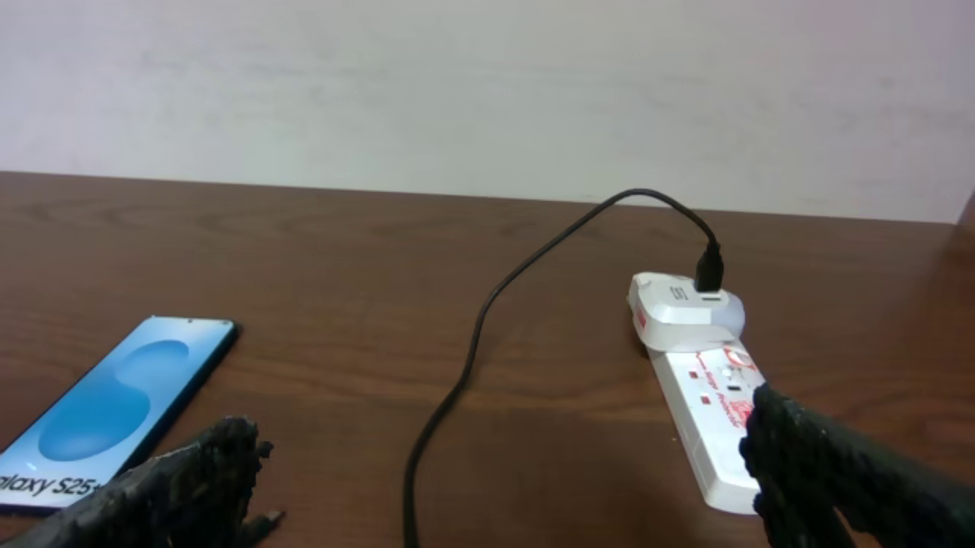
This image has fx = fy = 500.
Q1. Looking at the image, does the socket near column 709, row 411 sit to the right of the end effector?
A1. yes

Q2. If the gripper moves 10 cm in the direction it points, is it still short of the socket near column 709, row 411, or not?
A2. yes

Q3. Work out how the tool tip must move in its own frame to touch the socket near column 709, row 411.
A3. right 13.1 cm, then down 12.2 cm, then forward 15.7 cm

